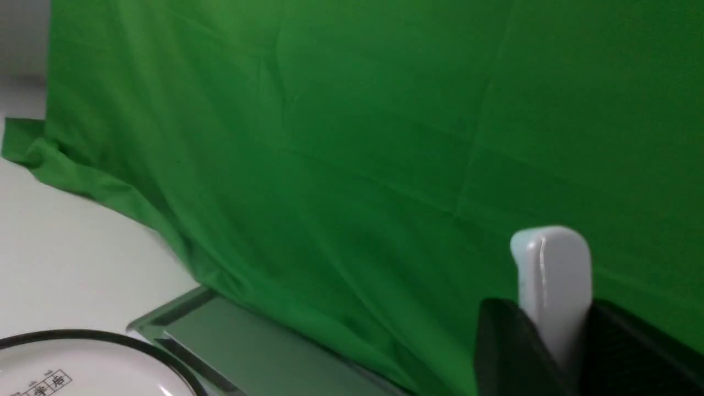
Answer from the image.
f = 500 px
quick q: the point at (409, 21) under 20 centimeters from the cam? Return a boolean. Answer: False
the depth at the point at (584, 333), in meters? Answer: 0.103 meters
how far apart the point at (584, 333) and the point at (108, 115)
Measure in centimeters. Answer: 55.8 centimeters
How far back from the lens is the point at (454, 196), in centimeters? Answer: 35.6 centimeters
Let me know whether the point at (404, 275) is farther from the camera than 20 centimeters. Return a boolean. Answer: True
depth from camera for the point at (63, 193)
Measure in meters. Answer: 0.539 meters
